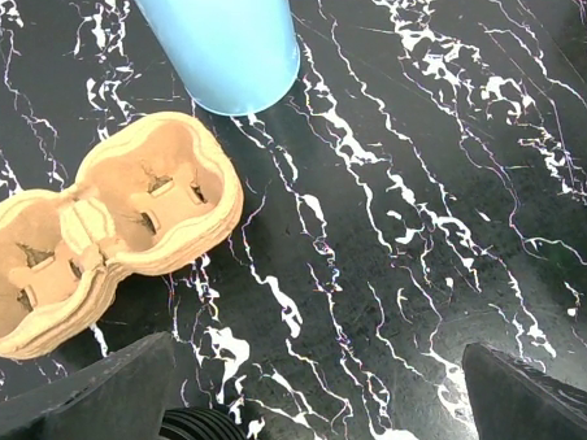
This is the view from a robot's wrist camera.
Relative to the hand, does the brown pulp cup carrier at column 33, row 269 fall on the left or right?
Easy: left.
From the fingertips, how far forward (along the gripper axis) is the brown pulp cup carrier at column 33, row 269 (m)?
Around 0.174 metres to go.
